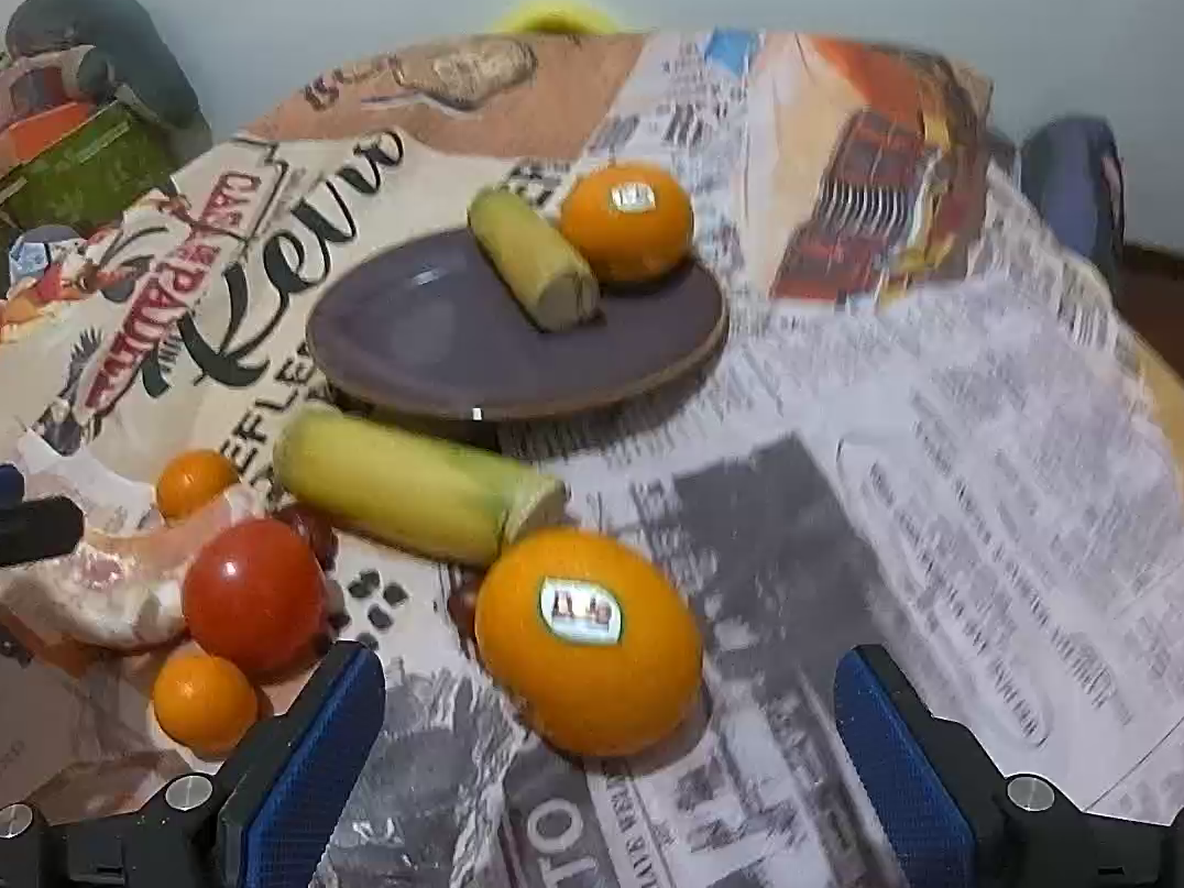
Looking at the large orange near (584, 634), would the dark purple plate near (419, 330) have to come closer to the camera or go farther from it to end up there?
closer
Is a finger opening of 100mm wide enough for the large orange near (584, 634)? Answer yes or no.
yes
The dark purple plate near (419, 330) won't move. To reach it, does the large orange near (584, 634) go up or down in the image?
up
